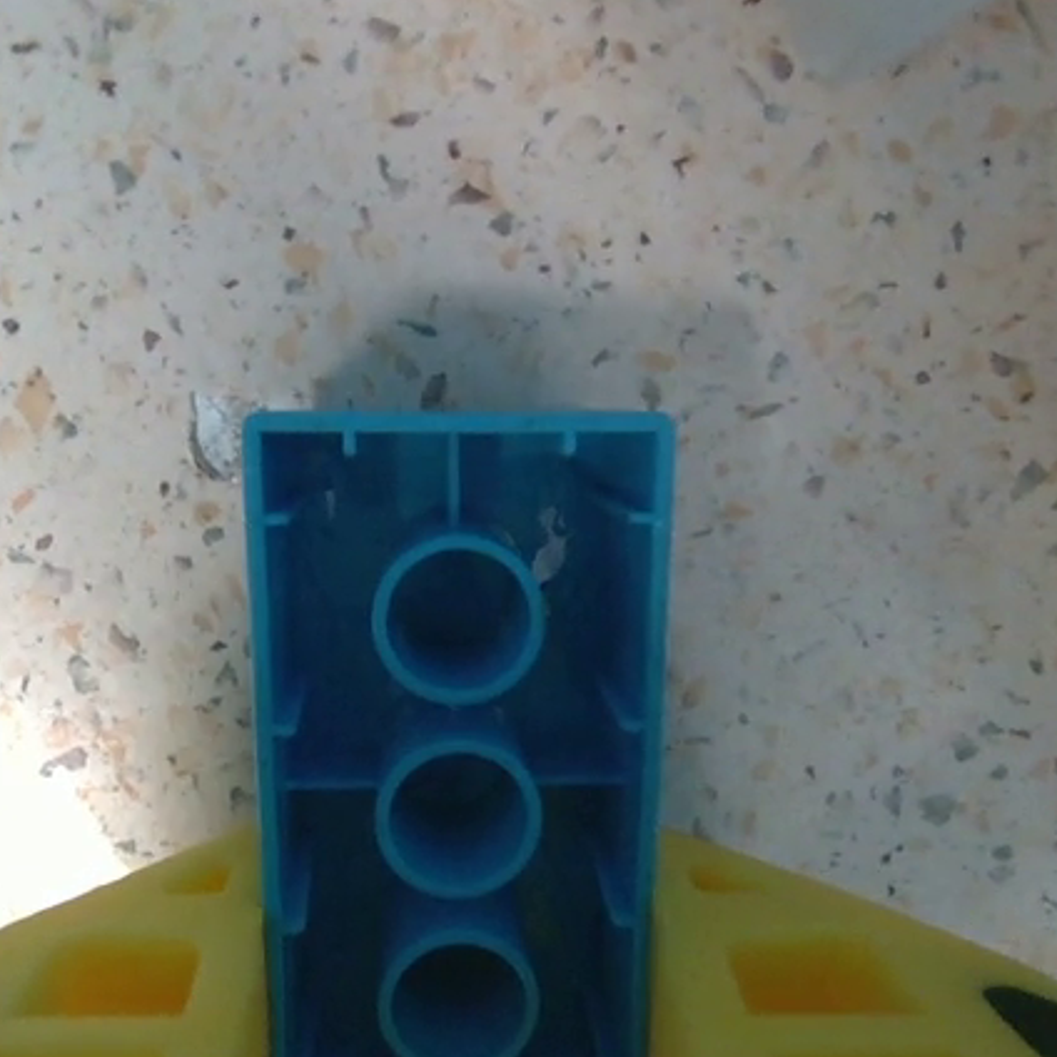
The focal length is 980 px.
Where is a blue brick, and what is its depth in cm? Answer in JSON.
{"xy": [459, 572], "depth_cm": 9.1}
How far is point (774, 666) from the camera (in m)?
0.100
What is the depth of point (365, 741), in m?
0.089
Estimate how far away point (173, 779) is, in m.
0.098
